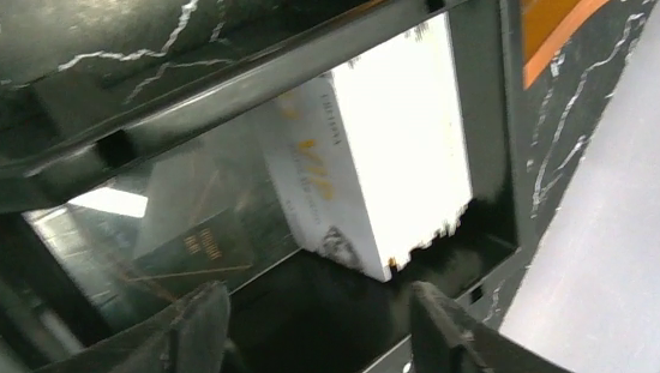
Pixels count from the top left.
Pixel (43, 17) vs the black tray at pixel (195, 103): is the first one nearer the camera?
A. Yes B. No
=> B
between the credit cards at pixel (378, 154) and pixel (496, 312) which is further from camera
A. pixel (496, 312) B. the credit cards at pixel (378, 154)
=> A
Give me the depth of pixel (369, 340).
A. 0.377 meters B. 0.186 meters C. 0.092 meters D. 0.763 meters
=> B
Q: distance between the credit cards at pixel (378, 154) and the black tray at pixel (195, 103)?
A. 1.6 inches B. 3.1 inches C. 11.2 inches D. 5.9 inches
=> B
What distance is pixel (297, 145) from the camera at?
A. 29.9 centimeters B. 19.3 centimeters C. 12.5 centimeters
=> B
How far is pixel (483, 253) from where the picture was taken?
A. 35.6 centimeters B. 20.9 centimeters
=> B
